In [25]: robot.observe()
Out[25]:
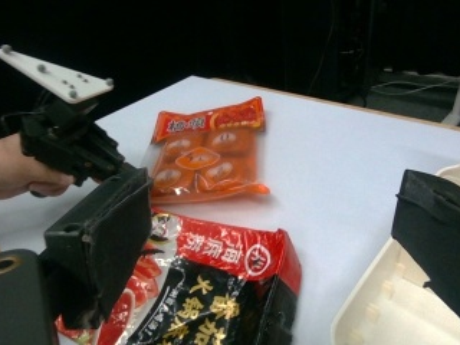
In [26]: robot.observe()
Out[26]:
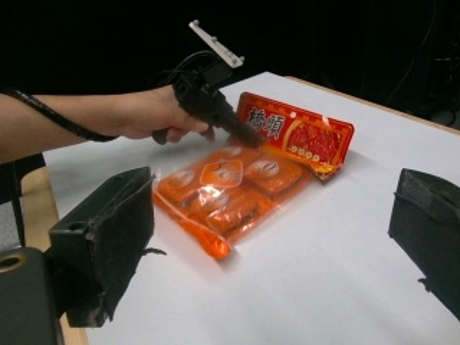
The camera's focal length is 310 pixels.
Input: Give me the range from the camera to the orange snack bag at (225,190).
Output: Somewhere near 365 mm.
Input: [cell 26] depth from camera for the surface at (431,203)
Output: About 77 mm.
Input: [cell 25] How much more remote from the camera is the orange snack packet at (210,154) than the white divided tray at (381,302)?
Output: About 189 mm.
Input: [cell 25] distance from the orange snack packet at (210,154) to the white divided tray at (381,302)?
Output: The distance is about 269 mm.
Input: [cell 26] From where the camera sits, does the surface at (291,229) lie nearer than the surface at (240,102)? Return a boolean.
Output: True
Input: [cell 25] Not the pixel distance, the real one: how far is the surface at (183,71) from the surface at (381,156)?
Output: I get 1347 mm.
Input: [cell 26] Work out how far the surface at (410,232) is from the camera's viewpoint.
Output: Around 87 mm.
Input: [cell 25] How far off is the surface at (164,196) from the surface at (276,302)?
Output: It's about 194 mm.
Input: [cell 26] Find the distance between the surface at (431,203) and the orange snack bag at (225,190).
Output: ~293 mm
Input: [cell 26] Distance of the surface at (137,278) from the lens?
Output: The surface at (137,278) sits about 307 mm away.
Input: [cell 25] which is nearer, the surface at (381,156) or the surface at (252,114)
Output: It's the surface at (381,156).
